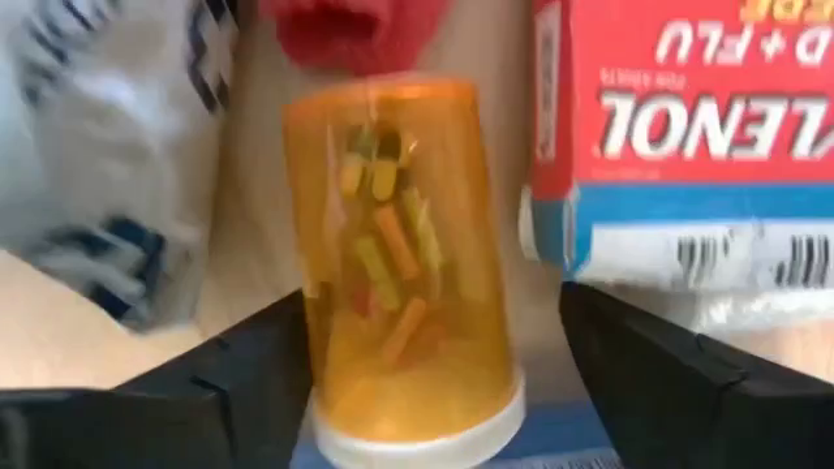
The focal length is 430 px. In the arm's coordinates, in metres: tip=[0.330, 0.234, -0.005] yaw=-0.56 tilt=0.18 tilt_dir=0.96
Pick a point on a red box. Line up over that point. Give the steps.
Red box: at (690, 117)
Spot straight below the gripper: (456, 307)
Error right in the image ≈ 0.040 m
Error up in the image ≈ 0.045 m
Image right, in the arm's axes = (cos(yaw), sin(yaw)) = (cos(-0.56), sin(-0.56)) = (0.847, -0.531)
Image up, in the arm's axes = (-sin(yaw), cos(yaw)) = (0.531, 0.847)
Move = error right * image right + error up * image up = 0.040 * (0.847, -0.531) + 0.045 * (0.531, 0.847) = (0.058, 0.017) m
Target = tip + move = (0.330, 0.234) + (0.058, 0.017) = (0.388, 0.251) m
Distance to move = sqrt(0.058^2 + 0.017^2) = 0.060 m
Lined up to begin with (within 0.02 m)? 0.060 >= 0.02, so no
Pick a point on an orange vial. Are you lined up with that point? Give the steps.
Orange vial: at (396, 248)
Spot straight below the gripper: (456, 307)
Error right in the image ≈ -0.015 m
Error up in the image ≈ 0.021 m
Image right, in the arm's axes = (cos(yaw), sin(yaw)) = (cos(-0.56), sin(-0.56)) = (0.847, -0.531)
Image up, in the arm's axes = (-sin(yaw), cos(yaw)) = (0.531, 0.847)
Move = error right * image right + error up * image up = -0.015 * (0.847, -0.531) + 0.021 * (0.531, 0.847) = (-0.002, 0.026) m
Target = tip + move = (0.330, 0.234) + (-0.002, 0.026) = (0.328, 0.260) m
Distance to move = sqrt((-0.002)^2 + 0.026^2) = 0.026 m
Lined up (within 0.02 m)? 0.026 >= 0.02, so no
